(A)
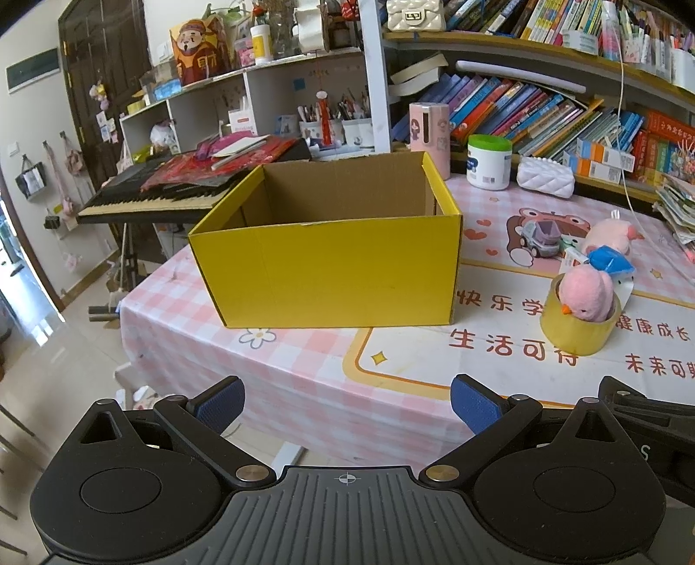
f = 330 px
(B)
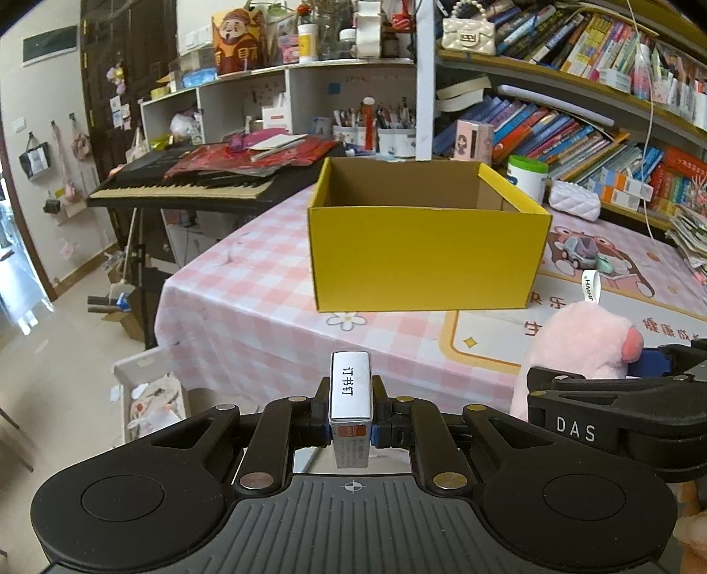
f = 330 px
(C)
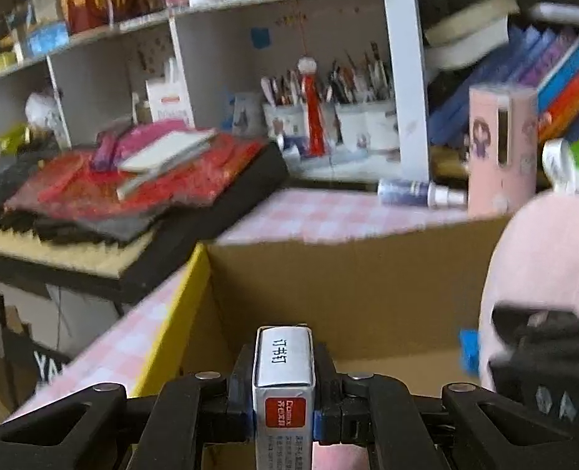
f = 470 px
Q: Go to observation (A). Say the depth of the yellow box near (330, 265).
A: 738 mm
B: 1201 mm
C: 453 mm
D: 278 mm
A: D: 278 mm
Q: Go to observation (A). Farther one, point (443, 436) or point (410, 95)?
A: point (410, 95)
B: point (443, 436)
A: A: point (410, 95)
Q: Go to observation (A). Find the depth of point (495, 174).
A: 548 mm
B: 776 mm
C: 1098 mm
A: A: 548 mm
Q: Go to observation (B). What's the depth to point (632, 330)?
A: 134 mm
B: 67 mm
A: A: 134 mm
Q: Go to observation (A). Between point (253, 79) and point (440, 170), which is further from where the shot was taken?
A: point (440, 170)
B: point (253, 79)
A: B: point (253, 79)
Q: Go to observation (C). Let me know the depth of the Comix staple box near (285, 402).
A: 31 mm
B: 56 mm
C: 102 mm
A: C: 102 mm
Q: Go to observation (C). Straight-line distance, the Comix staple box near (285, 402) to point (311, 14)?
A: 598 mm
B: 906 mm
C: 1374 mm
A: B: 906 mm
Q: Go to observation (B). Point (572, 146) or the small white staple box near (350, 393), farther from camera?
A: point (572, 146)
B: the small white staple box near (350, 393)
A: A: point (572, 146)
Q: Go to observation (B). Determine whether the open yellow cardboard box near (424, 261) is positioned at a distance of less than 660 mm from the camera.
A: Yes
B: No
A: A: Yes
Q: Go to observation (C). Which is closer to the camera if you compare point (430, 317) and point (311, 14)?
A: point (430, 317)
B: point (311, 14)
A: A: point (430, 317)
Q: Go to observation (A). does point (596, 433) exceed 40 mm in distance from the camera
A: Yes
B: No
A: A: Yes
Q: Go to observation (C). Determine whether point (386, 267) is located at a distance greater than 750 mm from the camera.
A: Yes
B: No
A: B: No
